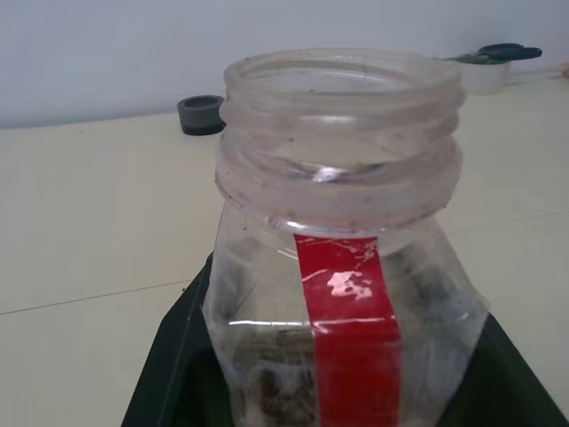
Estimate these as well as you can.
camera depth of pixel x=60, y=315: 21.3 cm
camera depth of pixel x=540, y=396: 5.9 cm
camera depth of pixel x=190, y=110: 43.7 cm
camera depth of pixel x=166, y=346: 6.2 cm
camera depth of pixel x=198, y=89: 52.4 cm
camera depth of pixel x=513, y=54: 53.8 cm
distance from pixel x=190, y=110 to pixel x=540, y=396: 44.2 cm
